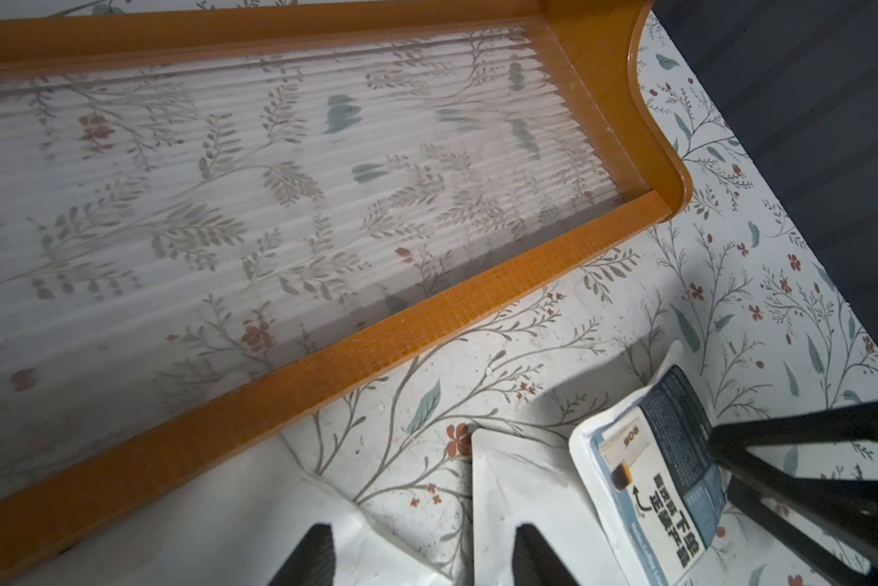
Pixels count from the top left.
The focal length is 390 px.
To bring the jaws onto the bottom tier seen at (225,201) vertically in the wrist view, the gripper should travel 51 millimetres up.
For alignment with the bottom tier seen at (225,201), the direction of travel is left.
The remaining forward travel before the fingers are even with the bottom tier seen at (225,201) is 129 millimetres.
